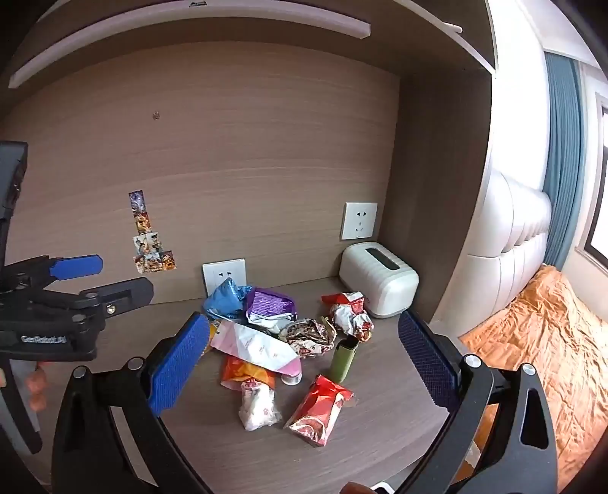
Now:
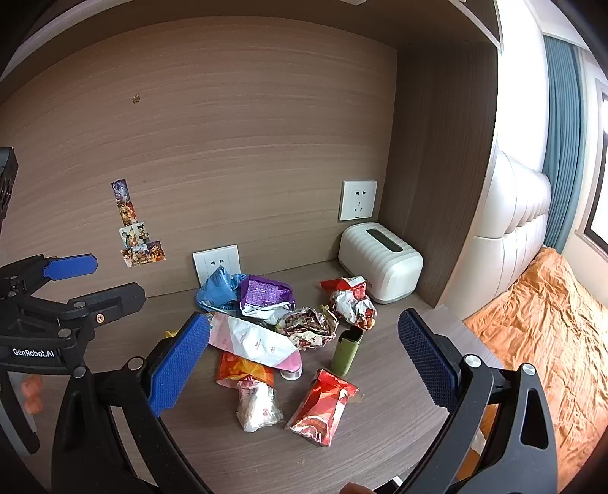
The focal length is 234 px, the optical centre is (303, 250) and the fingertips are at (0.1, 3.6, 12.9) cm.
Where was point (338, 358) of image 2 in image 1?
[335, 365]
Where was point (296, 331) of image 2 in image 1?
[298, 339]
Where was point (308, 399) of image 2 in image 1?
[306, 401]
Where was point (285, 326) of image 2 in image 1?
[287, 335]
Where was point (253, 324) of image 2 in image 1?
[258, 331]
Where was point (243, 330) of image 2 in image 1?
[248, 336]
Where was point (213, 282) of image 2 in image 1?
[221, 292]
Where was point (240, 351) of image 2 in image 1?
[245, 355]
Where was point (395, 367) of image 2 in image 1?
[388, 377]
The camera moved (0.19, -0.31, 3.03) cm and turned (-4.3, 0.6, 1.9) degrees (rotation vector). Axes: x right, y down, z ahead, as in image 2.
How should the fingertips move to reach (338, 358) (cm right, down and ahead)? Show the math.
Match in image 1: (335, 365)
Lens distortion: too large to triangulate
Depth ≈ 27.5 cm
Right of the camera ≈ 4.5 cm
Down from the camera ≈ 13.8 cm
From the fingertips = (right, down, depth) - fingertips = (4.5, 13.8, 27.5) - (0.1, 3.6, 12.9) = (4.4, 10.2, 14.6) cm
Between the fingers? no
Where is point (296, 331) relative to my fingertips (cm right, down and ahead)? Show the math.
Match in image 1: (298, 339)
Lens distortion: too large to triangulate
Depth ≈ 30.4 cm
Right of the camera ≈ -0.8 cm
Down from the camera ≈ 11.0 cm
From the fingertips = (right, down, depth) - fingertips = (-0.8, 11.0, 30.4) - (0.1, 3.6, 12.9) = (-0.9, 7.4, 17.5) cm
Between the fingers? no
